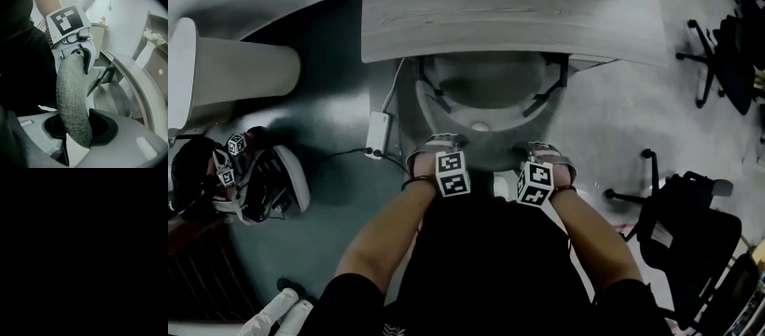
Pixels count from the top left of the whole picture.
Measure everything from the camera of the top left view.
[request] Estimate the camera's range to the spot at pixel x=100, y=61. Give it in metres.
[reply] about 1.171 metres
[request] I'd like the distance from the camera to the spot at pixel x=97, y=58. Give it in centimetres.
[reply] about 115.8 centimetres
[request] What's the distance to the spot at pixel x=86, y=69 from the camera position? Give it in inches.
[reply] about 6.9 inches
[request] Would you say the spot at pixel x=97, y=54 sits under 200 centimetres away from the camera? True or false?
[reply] true
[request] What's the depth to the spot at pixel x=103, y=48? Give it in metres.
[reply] about 1.251 metres
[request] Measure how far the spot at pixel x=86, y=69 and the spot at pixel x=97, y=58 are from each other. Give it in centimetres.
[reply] about 120.4 centimetres
